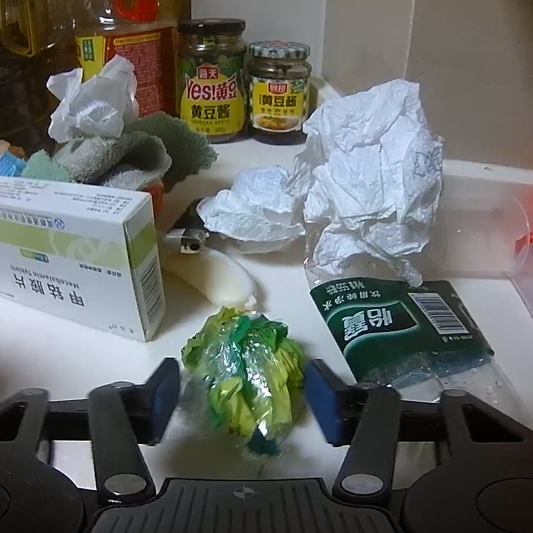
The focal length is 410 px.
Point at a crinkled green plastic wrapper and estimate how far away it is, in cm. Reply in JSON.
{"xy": [244, 373], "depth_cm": 13.4}
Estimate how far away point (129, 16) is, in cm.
31.3
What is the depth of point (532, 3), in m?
0.161
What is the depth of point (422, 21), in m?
0.181
